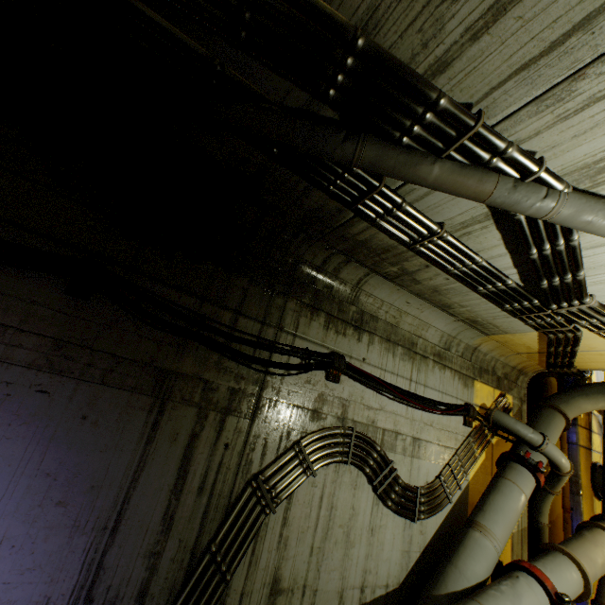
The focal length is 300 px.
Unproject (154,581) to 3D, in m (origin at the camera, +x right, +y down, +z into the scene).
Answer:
(-1.34, 2.54, 2.75)

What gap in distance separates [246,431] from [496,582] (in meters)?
3.62

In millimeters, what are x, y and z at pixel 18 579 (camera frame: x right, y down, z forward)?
(-2186, 2135, 2328)

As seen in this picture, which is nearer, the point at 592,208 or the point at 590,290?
the point at 592,208

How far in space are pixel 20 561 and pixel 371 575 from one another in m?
3.72

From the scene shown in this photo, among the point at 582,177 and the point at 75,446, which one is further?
the point at 75,446

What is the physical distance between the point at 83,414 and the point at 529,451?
6415 millimetres

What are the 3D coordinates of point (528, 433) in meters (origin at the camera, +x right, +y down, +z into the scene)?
(3.75, 2.17, 5.02)

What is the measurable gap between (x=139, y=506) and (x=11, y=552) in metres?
0.87

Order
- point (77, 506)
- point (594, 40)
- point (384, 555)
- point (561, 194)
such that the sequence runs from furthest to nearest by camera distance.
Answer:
point (384, 555) > point (77, 506) > point (561, 194) > point (594, 40)

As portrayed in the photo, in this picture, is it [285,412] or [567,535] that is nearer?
[285,412]

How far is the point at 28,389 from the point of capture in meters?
2.55

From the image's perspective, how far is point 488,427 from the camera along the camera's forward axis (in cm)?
552

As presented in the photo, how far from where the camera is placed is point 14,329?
2574 millimetres

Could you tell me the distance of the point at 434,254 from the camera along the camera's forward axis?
334cm

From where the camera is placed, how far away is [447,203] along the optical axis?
9.04 feet

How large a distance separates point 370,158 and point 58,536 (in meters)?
3.88

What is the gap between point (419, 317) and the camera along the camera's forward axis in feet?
16.5

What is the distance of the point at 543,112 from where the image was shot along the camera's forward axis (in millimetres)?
1874

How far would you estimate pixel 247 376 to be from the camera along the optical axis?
351 cm

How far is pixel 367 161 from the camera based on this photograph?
7.22 feet

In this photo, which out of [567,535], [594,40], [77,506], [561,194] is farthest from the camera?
[567,535]

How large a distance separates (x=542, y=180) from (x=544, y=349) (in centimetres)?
446
